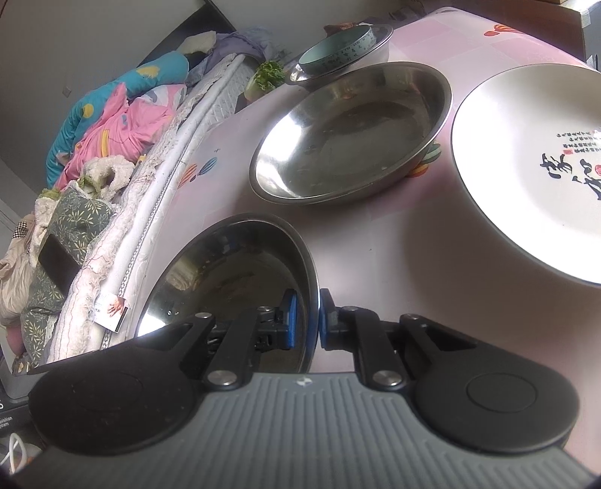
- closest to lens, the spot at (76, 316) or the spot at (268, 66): the spot at (76, 316)
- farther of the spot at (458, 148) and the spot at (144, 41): the spot at (144, 41)
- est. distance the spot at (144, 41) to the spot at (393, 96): 82 in
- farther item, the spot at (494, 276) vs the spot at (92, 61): the spot at (92, 61)
